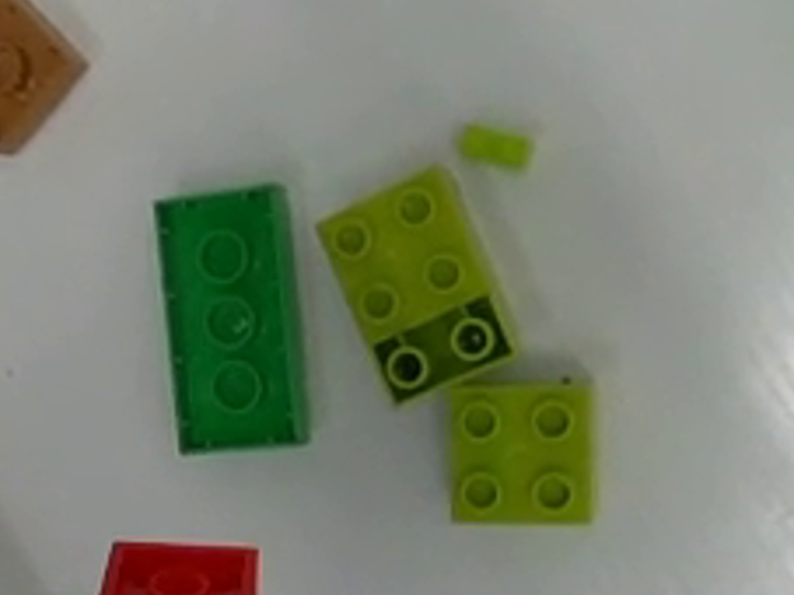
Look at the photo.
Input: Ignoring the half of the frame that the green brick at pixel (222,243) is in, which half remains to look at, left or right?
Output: right
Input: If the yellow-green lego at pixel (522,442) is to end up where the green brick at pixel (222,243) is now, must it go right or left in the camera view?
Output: left
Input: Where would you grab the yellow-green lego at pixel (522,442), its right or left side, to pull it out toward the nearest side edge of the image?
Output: right
